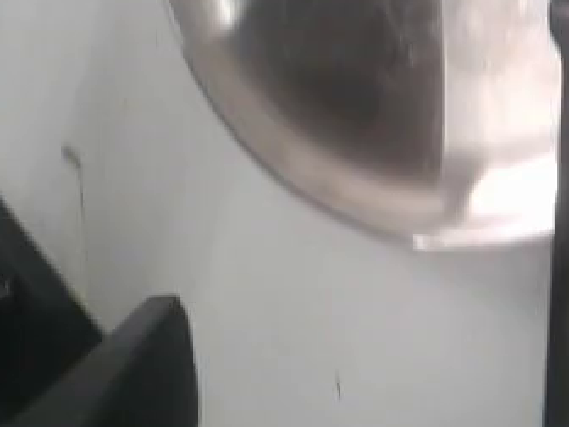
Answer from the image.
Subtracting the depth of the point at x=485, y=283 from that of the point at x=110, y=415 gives -14.6 centimeters.
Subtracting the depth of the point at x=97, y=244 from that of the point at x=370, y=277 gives -13.4 centimeters.
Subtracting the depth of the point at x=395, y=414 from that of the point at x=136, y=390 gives -17.5 centimeters.
